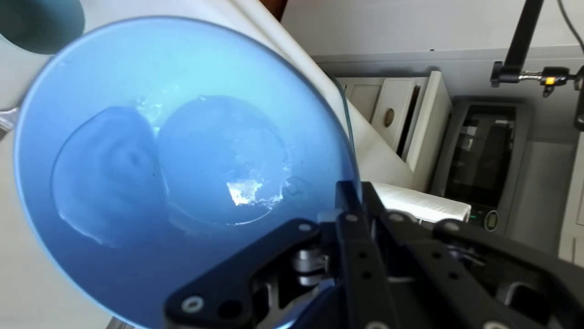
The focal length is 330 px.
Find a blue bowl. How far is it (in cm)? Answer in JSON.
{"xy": [181, 144], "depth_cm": 20.8}
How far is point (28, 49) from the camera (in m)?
0.43
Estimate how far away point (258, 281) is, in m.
0.10
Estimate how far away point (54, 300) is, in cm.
50.2
